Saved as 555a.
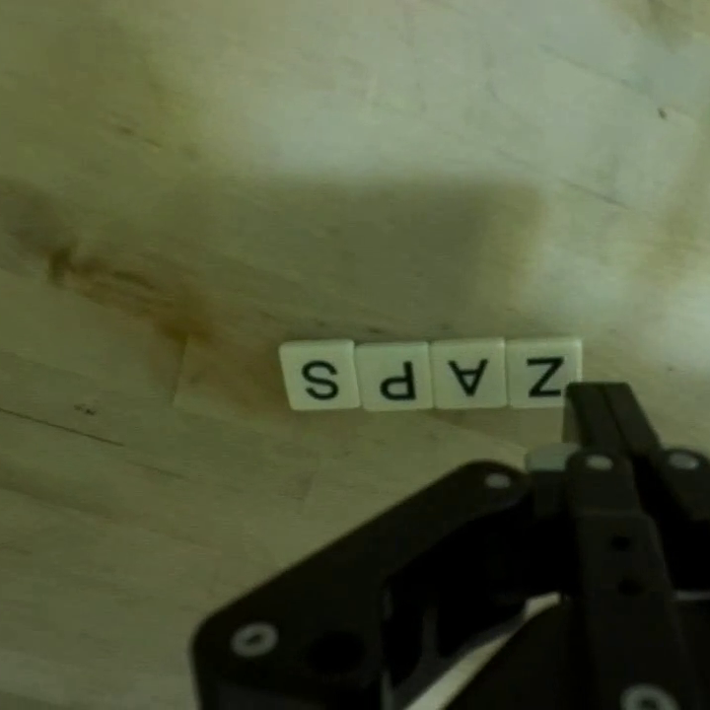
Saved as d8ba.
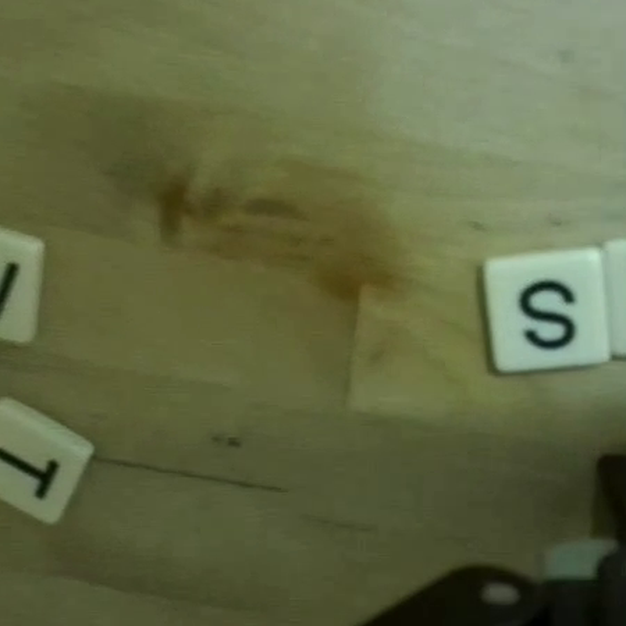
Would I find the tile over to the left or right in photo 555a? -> Right
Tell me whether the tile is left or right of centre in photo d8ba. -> Right
